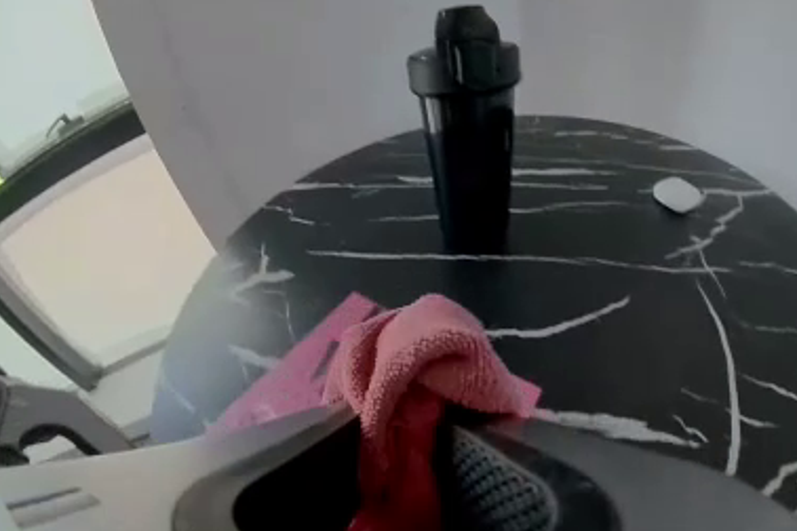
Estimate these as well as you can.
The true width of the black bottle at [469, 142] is seven centimetres.
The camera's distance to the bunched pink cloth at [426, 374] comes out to nine centimetres.
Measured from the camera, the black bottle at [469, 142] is twenty-four centimetres away.
